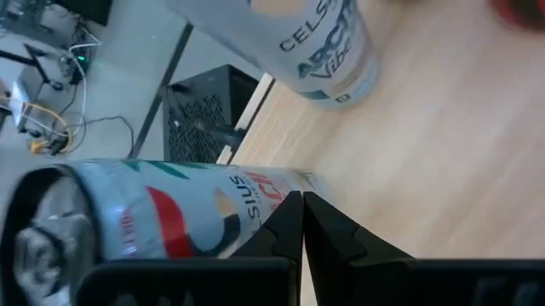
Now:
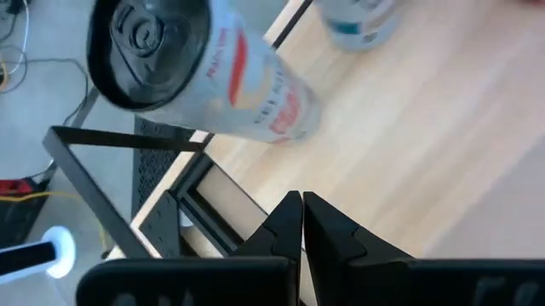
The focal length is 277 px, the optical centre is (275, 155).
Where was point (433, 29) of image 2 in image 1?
[420, 72]
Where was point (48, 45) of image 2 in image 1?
[100, 106]
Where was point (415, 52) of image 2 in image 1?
[401, 101]
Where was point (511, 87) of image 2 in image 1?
[530, 134]
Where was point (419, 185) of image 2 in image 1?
hidden
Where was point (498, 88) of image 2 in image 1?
[512, 138]
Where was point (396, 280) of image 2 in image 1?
on the gripper
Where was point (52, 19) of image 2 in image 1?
[102, 84]
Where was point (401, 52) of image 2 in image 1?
[385, 103]
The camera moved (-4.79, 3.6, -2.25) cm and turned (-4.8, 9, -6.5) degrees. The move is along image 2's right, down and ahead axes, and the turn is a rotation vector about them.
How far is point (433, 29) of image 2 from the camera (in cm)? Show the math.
Same point in image 1: (420, 72)
Lens distortion: small
Without the rotation = (420, 72) rotated by (4.8, -9, 6.5) degrees = (380, 67)
Parallax in x = 380 - 433 = -53 px
Pixels from centre = 380 - 275 = 105 px
Depth = (focal length * move right - pixels from centre * move ahead) / parallax = (277 * (-4.79) - 105 * (-2.25)) / (-53) = (-1326.83 - (-236.25)) / (-53) = -1090.58 / (-53) = 20.6 cm
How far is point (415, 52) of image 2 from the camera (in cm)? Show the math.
Same point in image 1: (401, 101)
Lens distortion: small
Without the rotation = (401, 101) rotated by (4.8, -9, 6.5) degrees = (360, 92)
Parallax in x = 360 - 415 = -55 px
Pixels from centre = 360 - 275 = 85 px
Depth = (focal length * move right - pixels from centre * move ahead) / parallax = (277 * (-4.79) - 85 * (-2.25)) / (-55) = (-1326.83 - (-191.25)) / (-55) = -1135.58 / (-55) = 20.6 cm
